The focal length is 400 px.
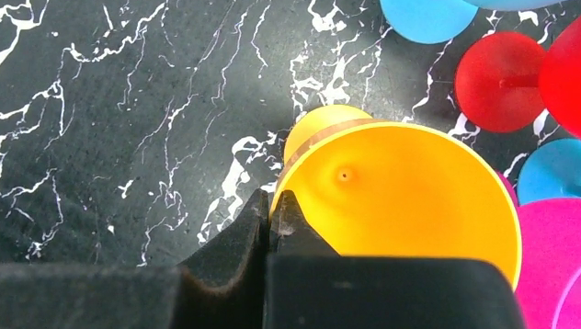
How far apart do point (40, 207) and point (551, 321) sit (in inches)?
13.17

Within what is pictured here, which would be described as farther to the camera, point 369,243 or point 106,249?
point 106,249

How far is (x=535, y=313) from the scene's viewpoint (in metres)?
0.16

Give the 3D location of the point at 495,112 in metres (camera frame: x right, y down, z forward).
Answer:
(0.155, -0.039, 0.297)

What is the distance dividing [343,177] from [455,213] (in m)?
0.07

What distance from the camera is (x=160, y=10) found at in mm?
288

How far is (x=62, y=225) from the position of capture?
1.026 feet

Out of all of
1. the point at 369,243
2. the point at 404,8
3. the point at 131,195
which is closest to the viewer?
the point at 369,243

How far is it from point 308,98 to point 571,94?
16.6 cm

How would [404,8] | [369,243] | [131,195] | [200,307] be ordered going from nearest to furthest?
1. [200,307]
2. [369,243]
3. [404,8]
4. [131,195]

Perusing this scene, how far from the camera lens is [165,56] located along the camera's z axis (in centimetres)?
29.3

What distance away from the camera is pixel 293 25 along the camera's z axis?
289 millimetres

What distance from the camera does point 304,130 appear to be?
0.27m

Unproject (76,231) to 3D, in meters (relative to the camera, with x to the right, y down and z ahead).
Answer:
(-0.167, 0.052, 0.313)

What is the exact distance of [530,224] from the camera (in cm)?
18.7

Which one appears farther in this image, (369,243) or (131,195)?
(131,195)

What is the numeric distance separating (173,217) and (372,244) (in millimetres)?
177

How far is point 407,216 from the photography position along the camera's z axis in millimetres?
187

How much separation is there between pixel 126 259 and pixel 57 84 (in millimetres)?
144

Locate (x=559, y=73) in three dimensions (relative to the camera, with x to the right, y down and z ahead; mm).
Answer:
(130, -44, 188)

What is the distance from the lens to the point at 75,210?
31.1 centimetres

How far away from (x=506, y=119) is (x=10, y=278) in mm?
327

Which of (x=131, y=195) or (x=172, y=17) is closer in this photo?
(x=172, y=17)
